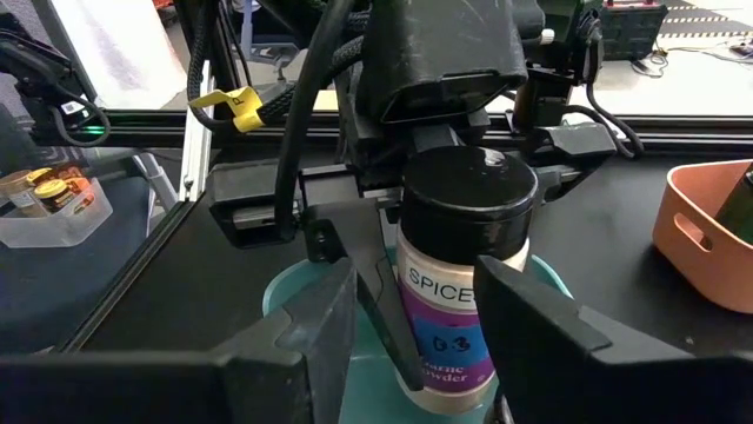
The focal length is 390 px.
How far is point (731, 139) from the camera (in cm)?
40.9
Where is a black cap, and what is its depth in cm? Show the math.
Position in the image: (468, 194)
Opposite edges: (404, 201), (532, 210)
Size in pixels = √((532 - 404)² + (210 - 201)²) = 128 px
Physical size ≈ 4.1 cm
Distance = focal length × physical size / size in pixels = 390 × 4.1 / 128 = 12.5 cm
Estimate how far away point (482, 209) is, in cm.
11.6
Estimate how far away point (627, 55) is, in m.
2.964
